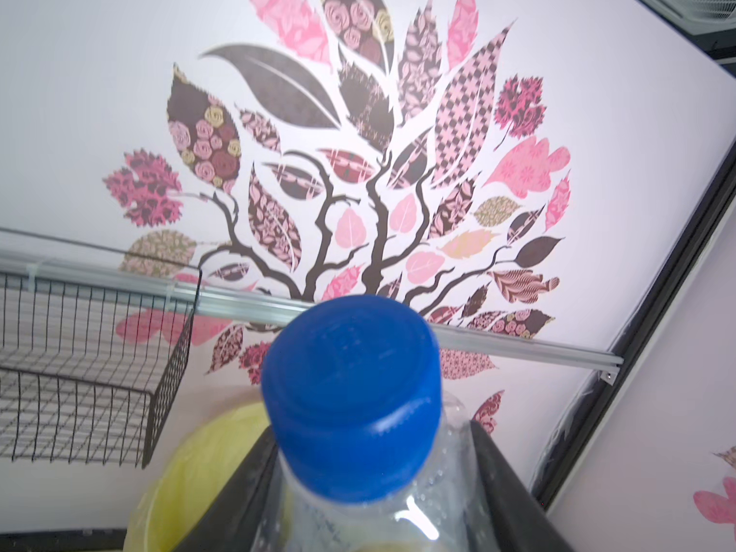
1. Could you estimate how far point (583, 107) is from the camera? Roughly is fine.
about 48 cm
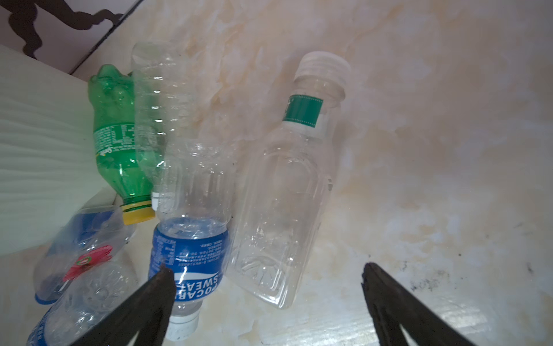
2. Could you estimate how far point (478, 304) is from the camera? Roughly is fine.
about 13 cm
